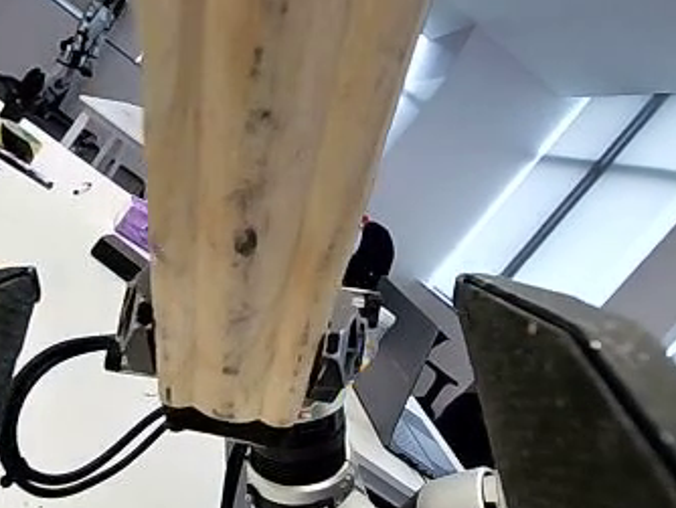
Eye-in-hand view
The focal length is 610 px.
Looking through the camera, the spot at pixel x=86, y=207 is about 1.126m away.
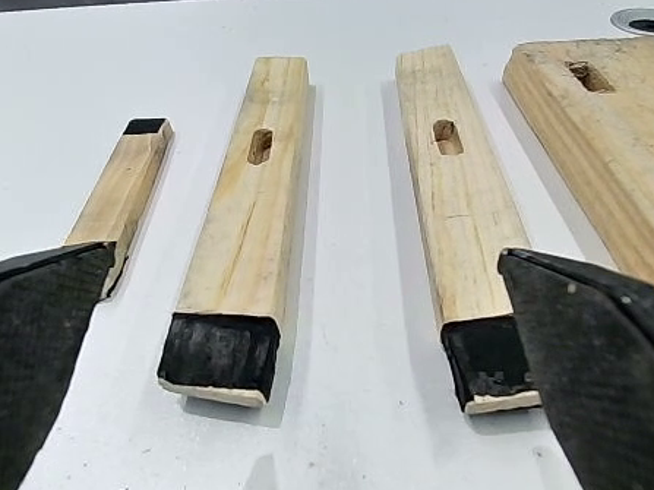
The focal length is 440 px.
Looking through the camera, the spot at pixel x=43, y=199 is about 0.232m away.
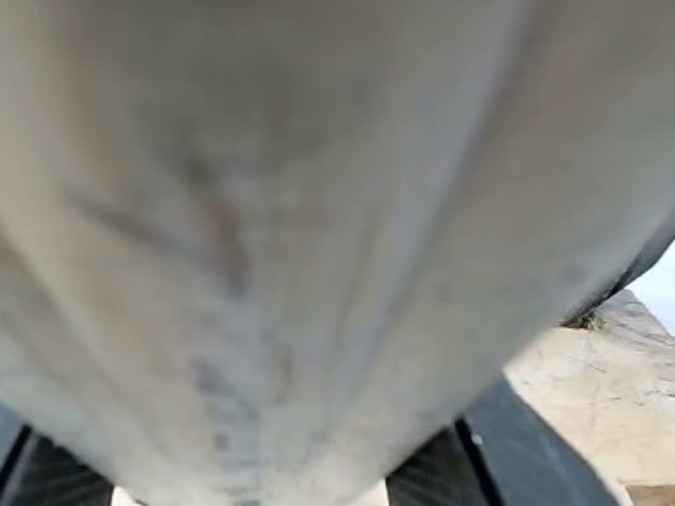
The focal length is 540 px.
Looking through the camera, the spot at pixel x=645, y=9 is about 0.034m away.
